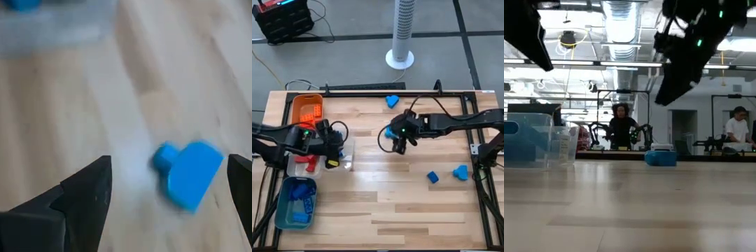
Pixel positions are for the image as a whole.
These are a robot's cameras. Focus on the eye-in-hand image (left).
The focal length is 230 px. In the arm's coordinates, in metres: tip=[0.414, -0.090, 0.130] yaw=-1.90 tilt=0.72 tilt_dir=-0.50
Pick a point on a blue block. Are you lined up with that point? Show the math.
Blue block: pixel (188, 171)
Spot straight below the gripper: (137, 189)
Offset right in the picture: about 0.046 m
Offset up in the picture: about 0.014 m
Picture right, in the arm's axes = (cos(yaw), sin(yaw)) = (cos(-1.90), sin(-1.90)) = (-0.323, -0.946)
Picture up, in the arm's axes = (-sin(yaw), cos(yaw)) = (0.946, -0.323)
Move = offset right * picture right + offset up * picture up = 0.046 * (-0.323, -0.946) + 0.014 * (0.946, -0.323) = (-0.002, -0.048) m
Goal = tip + move = (0.414, -0.090) + (-0.002, -0.048) = (0.412, -0.138) m
Distance to move = sqrt((-0.002)^2 + (-0.048)^2) = 0.048 m
Lined up (within 0.02 m)? 0.048 >= 0.02, so no
